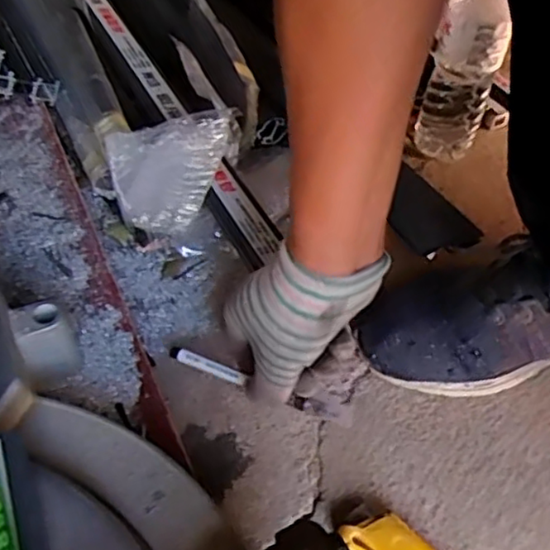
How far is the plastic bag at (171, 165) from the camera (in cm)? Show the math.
Edges: (108, 164), (240, 133)
True size ≈ 11.9 cm
Size in the image = sqrt((240 - 108)^2 + (164 - 133)^2) = 136 px
Focal length ≈ 650 px
Depth = focal length * true size / size in the image = 650 * 11.9 / 136 = 56.9 cm
